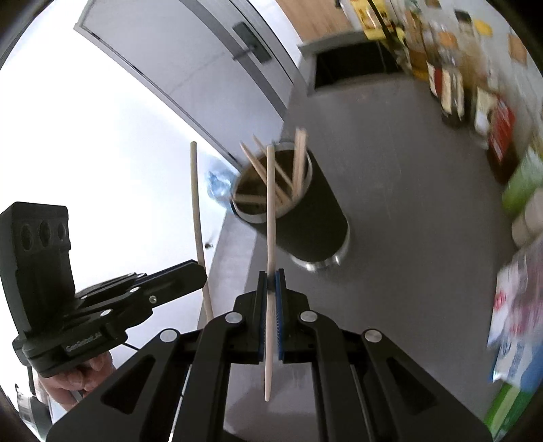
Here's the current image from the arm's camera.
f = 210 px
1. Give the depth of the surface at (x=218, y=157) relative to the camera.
roughly 1.72 metres
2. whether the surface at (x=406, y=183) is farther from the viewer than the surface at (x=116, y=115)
no
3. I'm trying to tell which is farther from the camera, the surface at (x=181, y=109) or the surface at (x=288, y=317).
the surface at (x=181, y=109)
